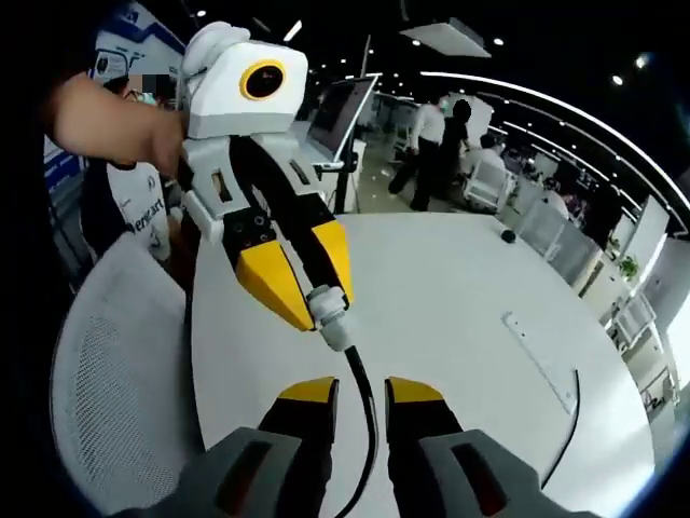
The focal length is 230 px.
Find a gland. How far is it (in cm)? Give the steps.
Position in the image: (329, 313)
Edge pixels: (323, 285), (339, 351)
Size in the image = √((339 − 323)² + (351 − 285)²) = 68 px
Physical size ≈ 3.5 cm
Depth = focal length × physical size ÷ size in the image = 230 × 3.5 ÷ 68 = 11.8 cm
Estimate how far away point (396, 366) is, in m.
0.30
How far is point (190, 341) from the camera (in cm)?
27.4
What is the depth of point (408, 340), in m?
0.34
